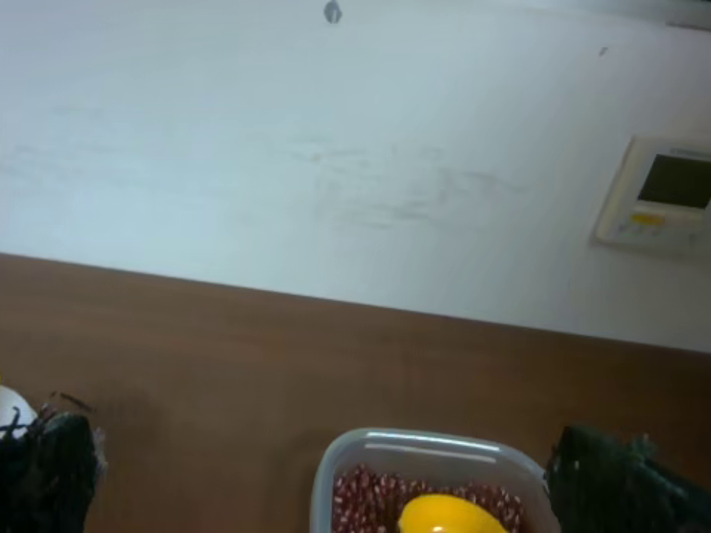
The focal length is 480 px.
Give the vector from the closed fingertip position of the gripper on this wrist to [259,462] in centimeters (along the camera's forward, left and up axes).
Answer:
(29.6, 7.3, -12.7)

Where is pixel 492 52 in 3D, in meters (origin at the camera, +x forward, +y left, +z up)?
(0.503, -0.141, 0.221)

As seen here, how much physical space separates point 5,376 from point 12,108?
305 millimetres

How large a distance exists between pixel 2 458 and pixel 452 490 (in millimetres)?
335

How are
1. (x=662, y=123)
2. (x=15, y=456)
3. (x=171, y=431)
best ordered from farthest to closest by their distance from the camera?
(x=662, y=123) > (x=171, y=431) > (x=15, y=456)

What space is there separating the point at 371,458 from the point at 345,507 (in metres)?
0.04

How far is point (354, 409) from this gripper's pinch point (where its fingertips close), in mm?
383

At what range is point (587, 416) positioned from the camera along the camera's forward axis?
1.683 feet

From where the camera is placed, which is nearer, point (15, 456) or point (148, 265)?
point (15, 456)

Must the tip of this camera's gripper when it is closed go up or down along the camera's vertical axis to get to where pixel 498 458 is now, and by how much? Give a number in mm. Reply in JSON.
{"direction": "down", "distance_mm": 102}

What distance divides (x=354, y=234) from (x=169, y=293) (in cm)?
24.0

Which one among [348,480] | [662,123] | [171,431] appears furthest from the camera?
[662,123]

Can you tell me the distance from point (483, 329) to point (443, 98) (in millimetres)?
292

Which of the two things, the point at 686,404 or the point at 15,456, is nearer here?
the point at 15,456

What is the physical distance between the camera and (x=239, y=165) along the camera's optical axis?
552 millimetres

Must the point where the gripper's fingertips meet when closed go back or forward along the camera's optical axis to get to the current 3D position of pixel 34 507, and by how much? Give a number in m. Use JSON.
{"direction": "back", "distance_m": 0.020}

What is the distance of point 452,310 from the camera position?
64.3cm

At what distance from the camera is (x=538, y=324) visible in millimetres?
654

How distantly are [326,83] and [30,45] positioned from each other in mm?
320

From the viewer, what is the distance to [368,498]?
0.32 metres

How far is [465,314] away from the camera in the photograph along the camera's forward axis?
647 millimetres

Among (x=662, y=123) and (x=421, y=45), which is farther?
(x=662, y=123)

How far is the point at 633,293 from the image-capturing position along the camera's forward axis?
633 mm

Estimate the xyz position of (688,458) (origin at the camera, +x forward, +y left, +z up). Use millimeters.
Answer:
(483, -323, -187)

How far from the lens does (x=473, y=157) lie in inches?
21.73

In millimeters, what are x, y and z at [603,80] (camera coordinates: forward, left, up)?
(517, -260, 196)

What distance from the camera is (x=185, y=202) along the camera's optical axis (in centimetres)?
57.2
